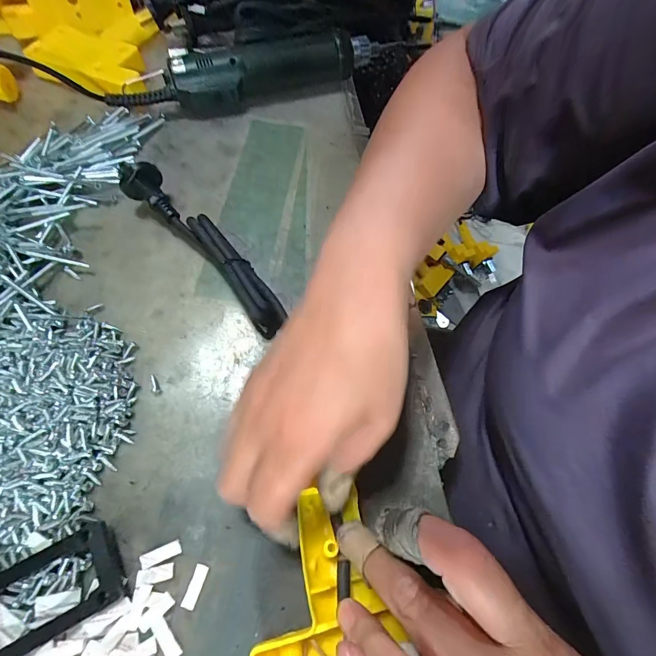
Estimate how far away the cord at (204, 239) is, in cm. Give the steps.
Edges: (124, 164), (281, 327)
True size parallel to the image plane ~ 17.0 cm
Apparent size = sqrt((281 - 124)**2 + (327 - 164)**2) = 226 px
Focal length ~ 360 px
Distance = focal length * true size / apparent size = 360 * 17.0 / 226 = 27.1 cm
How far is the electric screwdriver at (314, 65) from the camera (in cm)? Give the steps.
Edges: (170, 80), (429, 45)
True size parallel to the image plane ~ 27.0 cm
Apparent size = sqrt((429 - 170)**2 + (80 - 45)**2) = 261 px
Distance = focal length * true size / apparent size = 360 * 27.0 / 261 = 37.2 cm
